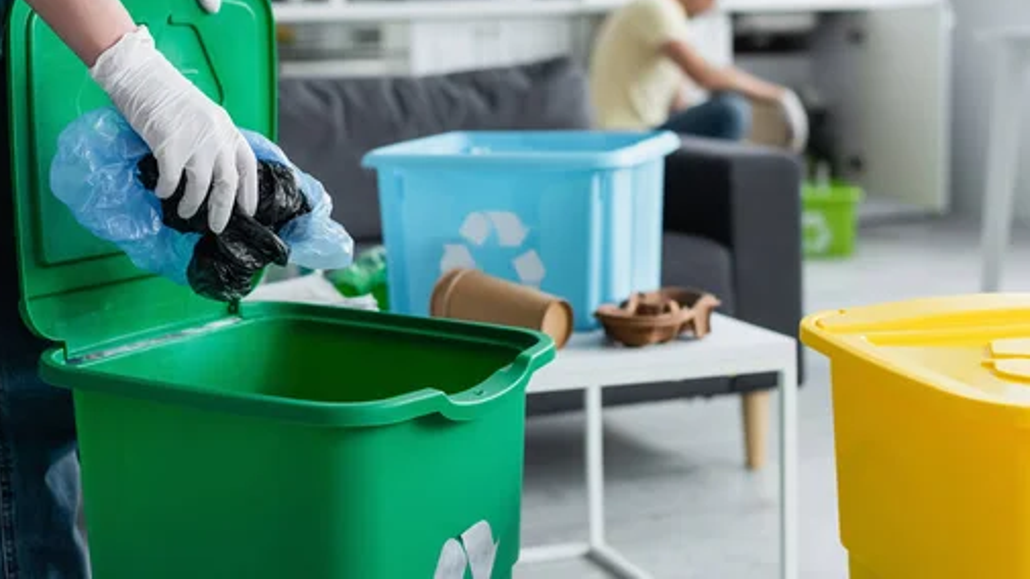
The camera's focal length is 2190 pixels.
Any idea how wide the black plastic bag at <241, 233> is?
about 0.16 m
what depth is the crumpled plastic bag at <180, 243> at
about 2.13 m
Give me the depth of the black plastic bag at <241, 233>.
about 2.07 m
What's the camera's distance to the green bin lid at <64, 92>?
about 2.17 m
Report the longest visible dimension of the crumpled plastic bag at <180, 243>.
about 0.30 m
What's nearer the camera in this picture, the latex glove at <180, 129> or the plastic storage box at <523, 213>?
the latex glove
So how far away from us is the sofa cushion at <413, 113> in this picture?
about 3.99 m
